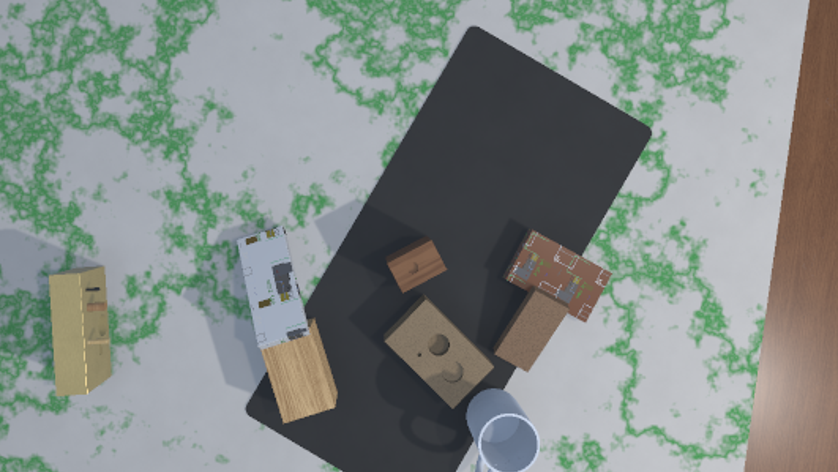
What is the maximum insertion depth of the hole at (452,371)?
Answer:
6 millimeters
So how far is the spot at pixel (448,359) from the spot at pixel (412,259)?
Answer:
142 millimeters
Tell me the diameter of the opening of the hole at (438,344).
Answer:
28 millimeters
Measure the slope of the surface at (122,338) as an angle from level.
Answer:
0°
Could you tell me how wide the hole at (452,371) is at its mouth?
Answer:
28 millimeters
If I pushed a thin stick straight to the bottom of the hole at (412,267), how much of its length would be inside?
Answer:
4 millimeters
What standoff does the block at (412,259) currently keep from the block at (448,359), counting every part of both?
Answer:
26 millimeters
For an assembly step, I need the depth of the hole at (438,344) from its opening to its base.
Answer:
13 millimeters
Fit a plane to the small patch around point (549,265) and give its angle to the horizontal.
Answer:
0°
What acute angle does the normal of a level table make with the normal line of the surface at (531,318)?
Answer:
15°
